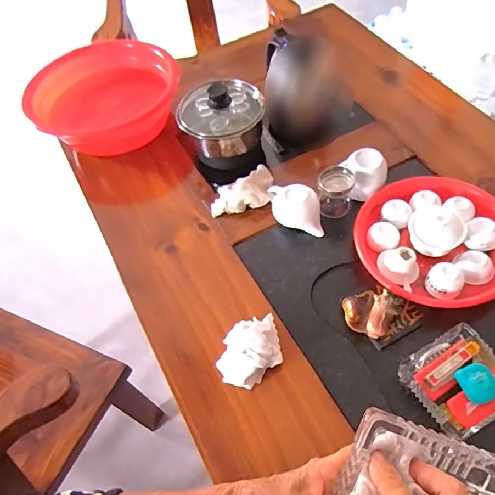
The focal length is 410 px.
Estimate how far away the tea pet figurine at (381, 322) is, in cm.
61.3
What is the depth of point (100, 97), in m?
0.82
